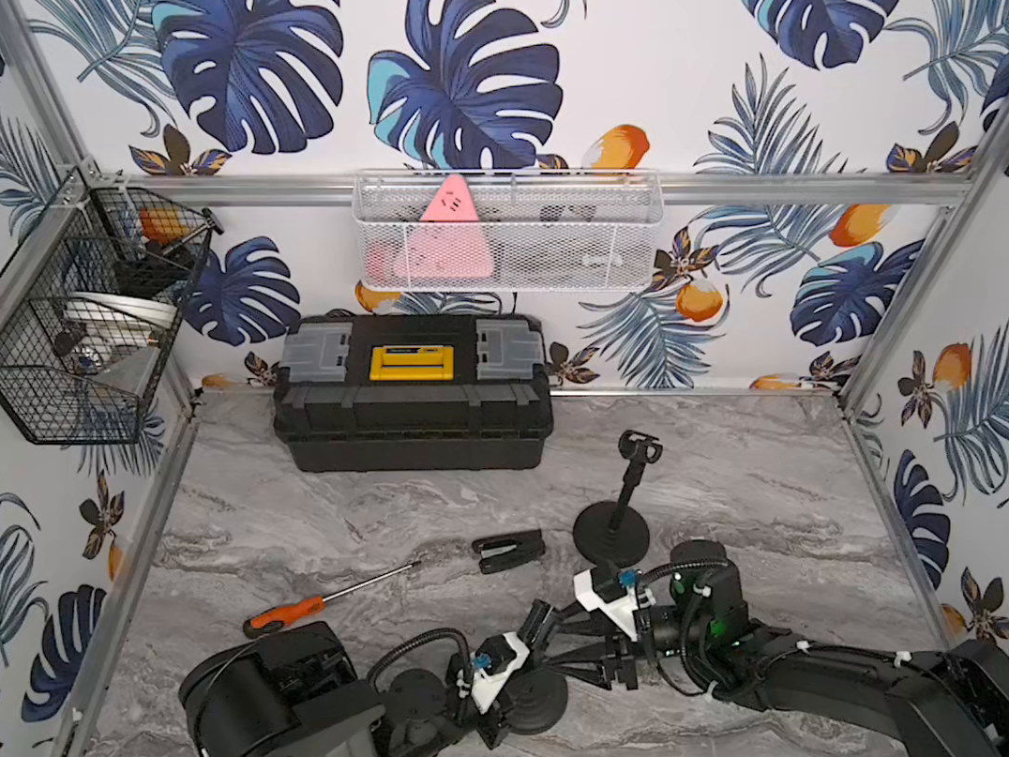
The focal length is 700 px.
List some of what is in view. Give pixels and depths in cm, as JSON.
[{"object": "black stand pole with clip", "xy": [641, 449], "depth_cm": 89.1}, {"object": "black plastic toolbox", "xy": [354, 391], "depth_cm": 99.9}, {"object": "orange handled screwdriver", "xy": [270, 616], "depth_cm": 93.9}, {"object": "black wire basket", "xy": [71, 347], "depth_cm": 84.8}, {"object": "pink triangular object", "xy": [448, 240], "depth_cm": 91.4}]
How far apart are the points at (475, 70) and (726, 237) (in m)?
0.436
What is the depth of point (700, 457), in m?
1.153
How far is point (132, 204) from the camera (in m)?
0.946
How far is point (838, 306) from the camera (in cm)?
113.8
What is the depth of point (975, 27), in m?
0.813
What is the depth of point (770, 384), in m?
1.265
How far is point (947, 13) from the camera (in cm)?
80.2
